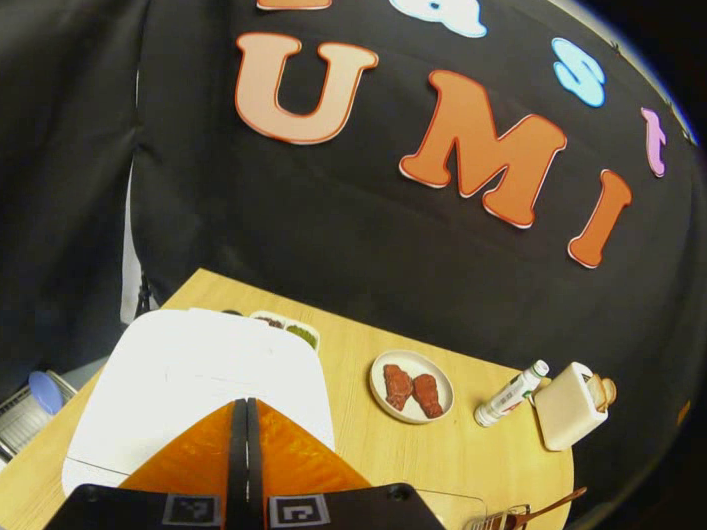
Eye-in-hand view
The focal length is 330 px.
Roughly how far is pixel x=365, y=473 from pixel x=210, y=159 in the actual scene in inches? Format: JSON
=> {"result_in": 34}
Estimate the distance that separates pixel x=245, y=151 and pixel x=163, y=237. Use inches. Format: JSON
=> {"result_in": 17}
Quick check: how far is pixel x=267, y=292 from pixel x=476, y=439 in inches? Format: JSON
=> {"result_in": 26}
